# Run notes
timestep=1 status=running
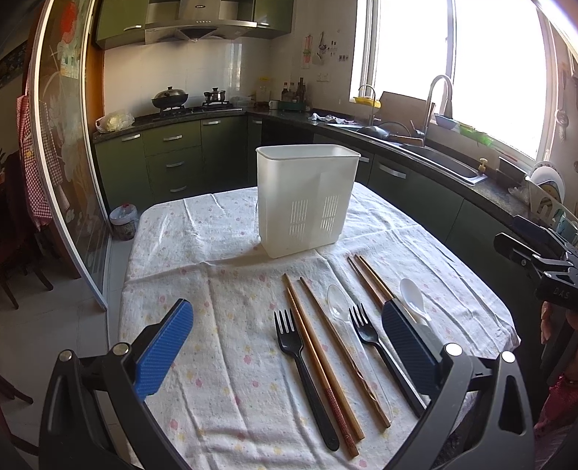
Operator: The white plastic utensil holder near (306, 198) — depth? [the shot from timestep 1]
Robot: ~0.311 m
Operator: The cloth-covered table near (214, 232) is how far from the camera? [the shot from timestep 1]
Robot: ~0.399 m
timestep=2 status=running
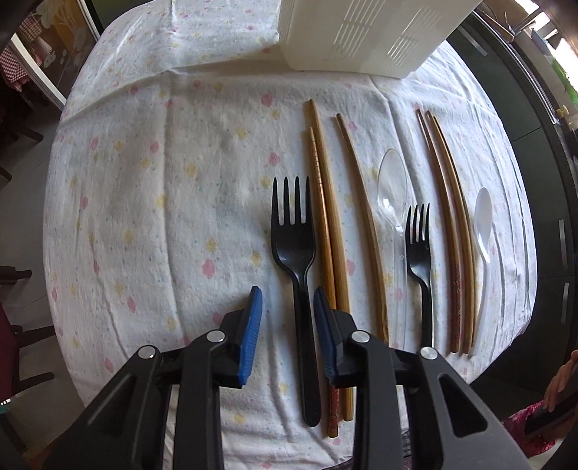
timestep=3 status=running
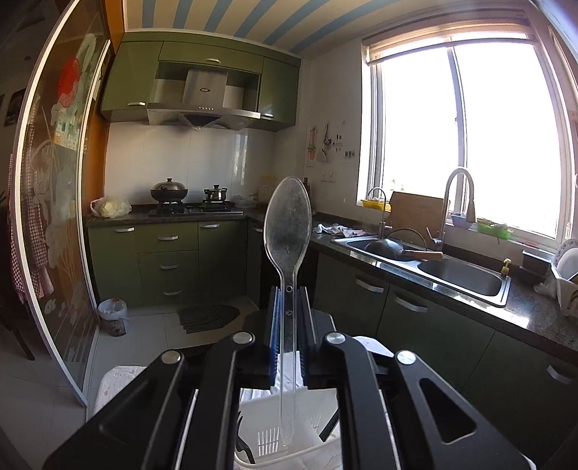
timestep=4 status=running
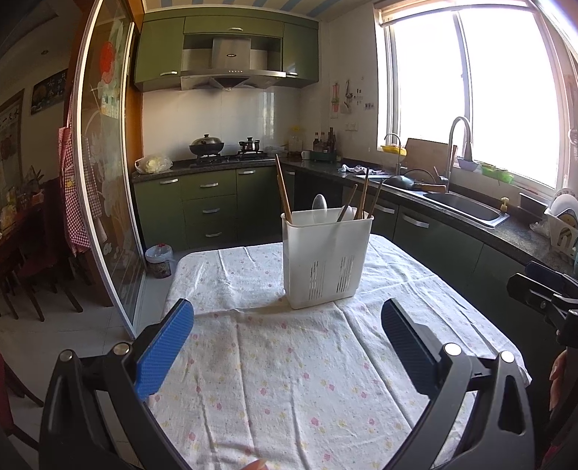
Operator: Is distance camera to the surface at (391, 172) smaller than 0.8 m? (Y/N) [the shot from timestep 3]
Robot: N
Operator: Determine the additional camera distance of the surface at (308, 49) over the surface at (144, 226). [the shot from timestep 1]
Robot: ~1.176 m
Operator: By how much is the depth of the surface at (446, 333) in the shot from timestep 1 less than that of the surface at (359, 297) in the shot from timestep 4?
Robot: 0.174 m
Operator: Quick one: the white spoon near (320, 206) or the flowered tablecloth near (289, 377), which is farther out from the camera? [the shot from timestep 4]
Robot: The white spoon
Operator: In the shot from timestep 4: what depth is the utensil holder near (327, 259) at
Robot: ~0.358 m
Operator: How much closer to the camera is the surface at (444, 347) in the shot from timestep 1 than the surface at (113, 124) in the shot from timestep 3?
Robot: 1.391 m
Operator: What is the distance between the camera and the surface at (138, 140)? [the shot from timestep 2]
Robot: ~0.129 m
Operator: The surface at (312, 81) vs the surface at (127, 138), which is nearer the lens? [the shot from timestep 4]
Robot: The surface at (127, 138)
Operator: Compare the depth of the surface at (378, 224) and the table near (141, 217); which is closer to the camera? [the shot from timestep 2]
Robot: The table near (141, 217)
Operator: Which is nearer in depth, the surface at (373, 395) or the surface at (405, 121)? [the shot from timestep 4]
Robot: The surface at (373, 395)
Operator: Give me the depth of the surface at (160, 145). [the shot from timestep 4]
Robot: ~1.920 m
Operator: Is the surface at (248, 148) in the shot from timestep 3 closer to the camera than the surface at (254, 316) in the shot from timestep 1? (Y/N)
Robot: N
